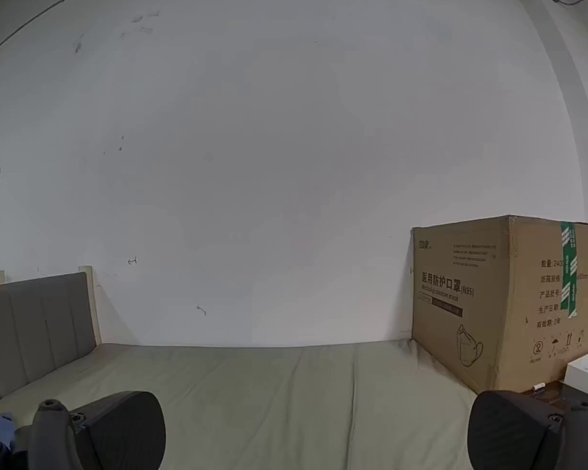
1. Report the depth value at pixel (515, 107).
113.7 centimetres
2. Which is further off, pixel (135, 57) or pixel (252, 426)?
pixel (135, 57)
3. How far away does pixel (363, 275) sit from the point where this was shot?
111.9 centimetres
